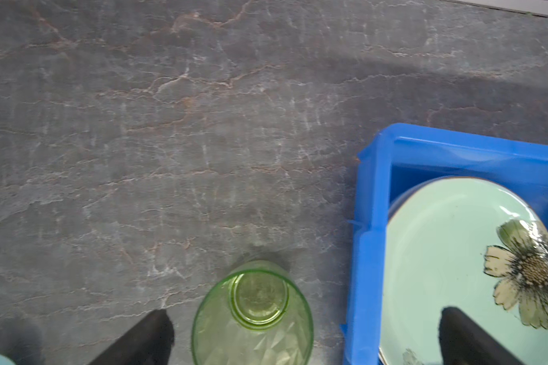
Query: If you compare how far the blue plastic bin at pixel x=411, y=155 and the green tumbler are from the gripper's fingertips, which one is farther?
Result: blue plastic bin
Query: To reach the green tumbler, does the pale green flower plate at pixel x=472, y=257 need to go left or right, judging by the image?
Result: left
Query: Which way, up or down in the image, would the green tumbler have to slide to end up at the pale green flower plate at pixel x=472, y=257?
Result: up
